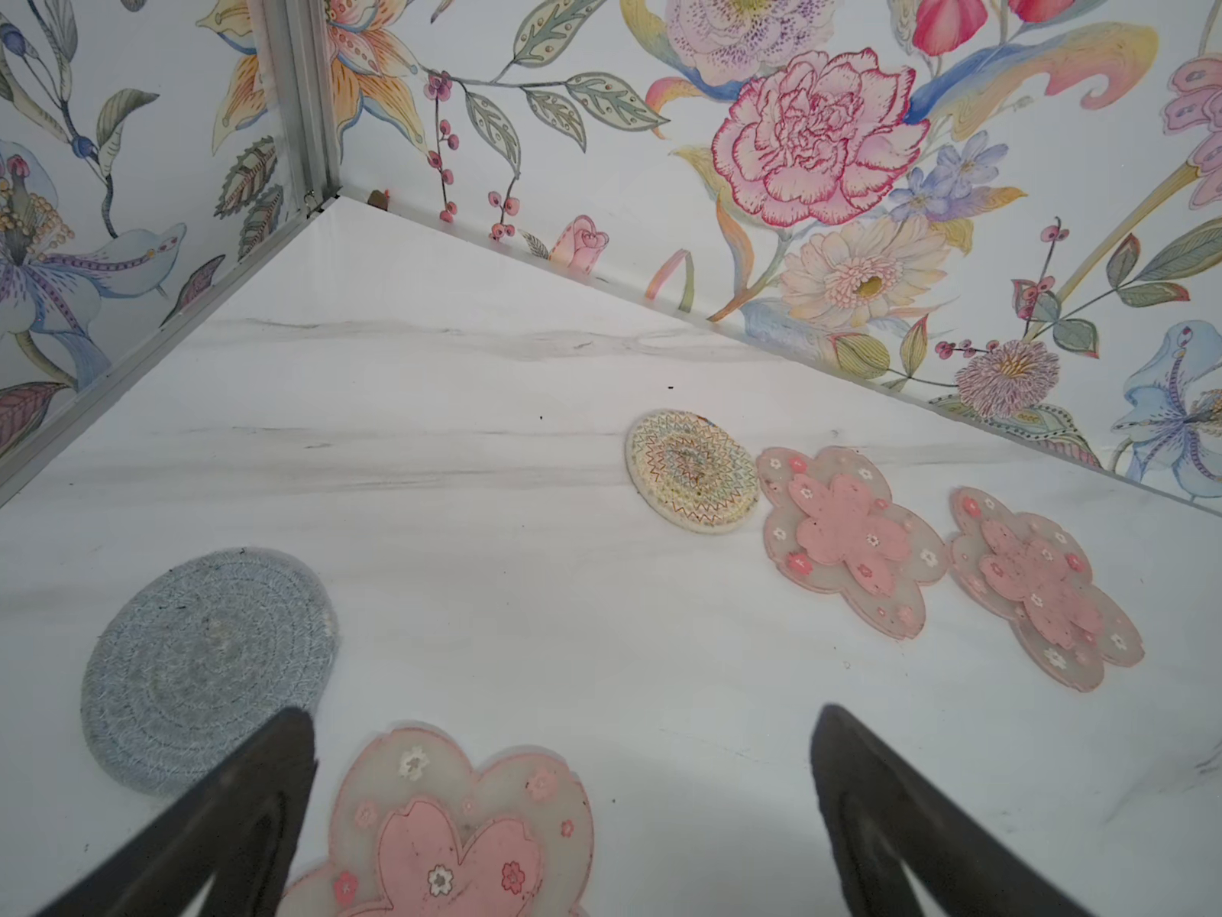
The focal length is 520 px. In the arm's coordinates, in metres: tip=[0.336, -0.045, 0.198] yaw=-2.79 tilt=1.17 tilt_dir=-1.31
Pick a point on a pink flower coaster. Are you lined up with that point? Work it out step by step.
Pink flower coaster: at (449, 834)
Where the gripper would land, going straight down: (469, 840)
Error right in the image ≈ -0.010 m
Error up in the image ≈ 0.003 m
Image right, in the arm's axes = (cos(yaw), sin(yaw)) = (cos(-2.79), sin(-2.79)) = (-0.939, -0.344)
Image up, in the arm's axes = (-sin(yaw), cos(yaw)) = (0.344, -0.939)
Move = error right · image right + error up · image up = -0.010 · (-0.939, -0.344) + 0.003 · (0.344, -0.939) = (0.010, 0.001) m
Goal = tip + move = (0.336, -0.045) + (0.010, 0.001) = (0.346, -0.044) m
Distance to move = √(0.010² + 0.001²) = 0.010 m
Lined up (within 0.02 m)? 0.010 < 0.02, so yes
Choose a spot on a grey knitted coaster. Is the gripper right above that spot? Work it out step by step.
Grey knitted coaster: at (206, 667)
Where the gripper would land, going straight down: (469, 840)
Error right in the image ≈ -0.134 m
Error up in the image ≈ 0.063 m
Image right, in the arm's axes = (cos(yaw), sin(yaw)) = (cos(-2.79), sin(-2.79)) = (-0.939, -0.344)
Image up, in the arm's axes = (-sin(yaw), cos(yaw)) = (0.344, -0.939)
Move = error right · image right + error up · image up = -0.134 · (-0.939, -0.344) + 0.063 · (0.344, -0.939) = (0.147, -0.013) m
Goal = tip + move = (0.336, -0.045) + (0.147, -0.013) = (0.483, -0.058) m
Distance to move = √(0.147² + (-0.013)²) = 0.148 m
Lined up (within 0.02 m)? 0.148 ≥ 0.02, so no
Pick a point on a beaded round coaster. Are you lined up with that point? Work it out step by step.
Beaded round coaster: at (693, 468)
Where the gripper would land, going straight down: (469, 840)
Error right in the image ≈ 0.145 m
Error up in the image ≈ 0.216 m
Image right, in the arm's axes = (cos(yaw), sin(yaw)) = (cos(-2.79), sin(-2.79)) = (-0.939, -0.344)
Image up, in the arm's axes = (-sin(yaw), cos(yaw)) = (0.344, -0.939)
Move = error right · image right + error up · image up = 0.145 · (-0.939, -0.344) + 0.216 · (0.344, -0.939) = (-0.062, -0.253) m
Goal = tip + move = (0.336, -0.045) + (-0.062, -0.253) = (0.274, -0.298) m
Distance to move = √((-0.062)² + (-0.253)²) = 0.260 m
Lined up (within 0.02 m)? 0.260 ≥ 0.02, so no
